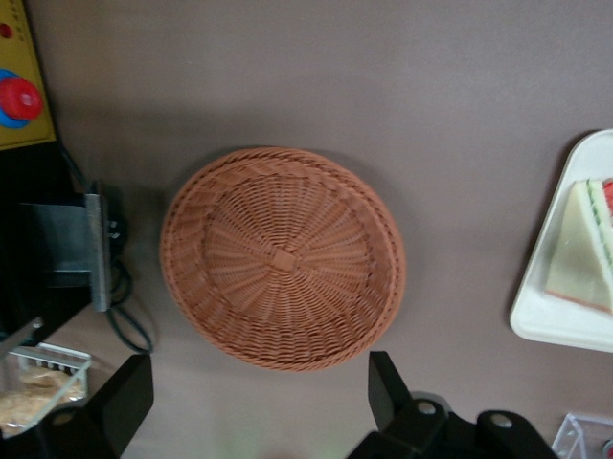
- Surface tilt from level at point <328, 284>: 0°
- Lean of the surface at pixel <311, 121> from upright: 90°
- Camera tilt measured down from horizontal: 67°
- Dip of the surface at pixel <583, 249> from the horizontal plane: 74°
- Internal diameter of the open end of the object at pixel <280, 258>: 27.2 cm
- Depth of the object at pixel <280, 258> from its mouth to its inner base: 4.5 cm
